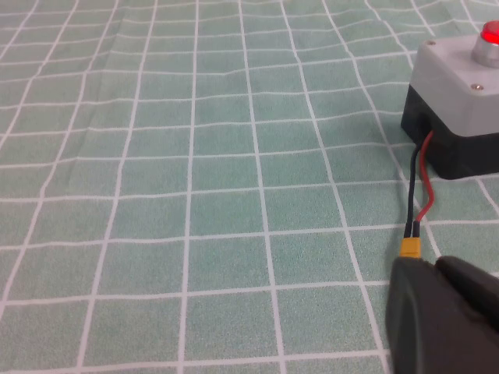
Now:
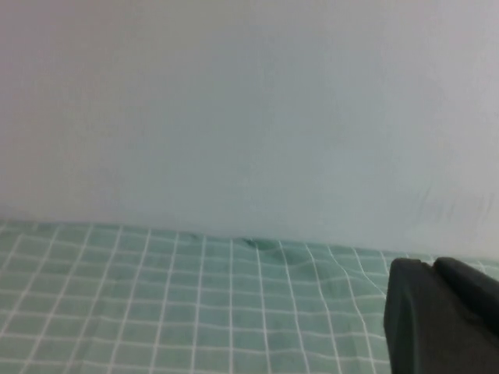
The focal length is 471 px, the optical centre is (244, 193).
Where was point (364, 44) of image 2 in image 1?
out of view
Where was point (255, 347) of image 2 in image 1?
[319, 26]
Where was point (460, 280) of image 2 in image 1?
on the gripper
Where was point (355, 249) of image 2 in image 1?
out of view
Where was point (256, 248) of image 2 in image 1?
out of view
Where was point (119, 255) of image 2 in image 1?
out of view
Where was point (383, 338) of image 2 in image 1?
[482, 5]
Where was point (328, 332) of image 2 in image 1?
[410, 6]
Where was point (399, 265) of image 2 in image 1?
on the gripper
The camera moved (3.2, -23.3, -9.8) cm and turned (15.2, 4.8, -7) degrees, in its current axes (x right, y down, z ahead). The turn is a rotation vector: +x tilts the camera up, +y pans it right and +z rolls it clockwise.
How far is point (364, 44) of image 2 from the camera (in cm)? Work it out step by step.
Same point in image 1: out of view, so can't triangulate
Estimated depth ~ 65.3 cm
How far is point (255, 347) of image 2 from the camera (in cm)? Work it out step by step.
Same point in image 1: (319, 26)
Lens distortion: small
Corrected for the turn = (319, 26) rotated by (-15.2, -4.8, 7) degrees = (287, 165)
Shift in y = 165 - 347 = -182 px
Pixels from centre = 165 - 193 = -28 px
Depth = (focal length * move down - pixels from centre * move ahead) / shift = (471 * (-23.3) - (-28) * (-9.8)) / (-182) = (-10974.3 - 274.4) / (-182) = -11248.7 / (-182) = 61.8 cm
